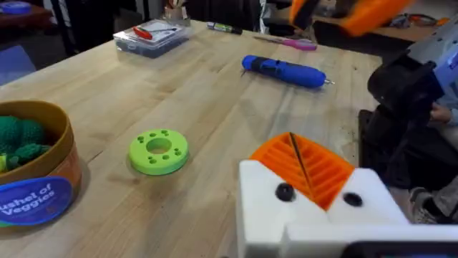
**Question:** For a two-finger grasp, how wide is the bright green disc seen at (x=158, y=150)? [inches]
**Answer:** 3.4

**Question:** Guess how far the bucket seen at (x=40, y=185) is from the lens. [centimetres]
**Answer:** 25.8

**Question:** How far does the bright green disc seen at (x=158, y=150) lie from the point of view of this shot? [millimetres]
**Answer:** 409

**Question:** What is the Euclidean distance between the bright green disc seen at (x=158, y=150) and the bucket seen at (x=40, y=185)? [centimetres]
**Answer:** 17.2

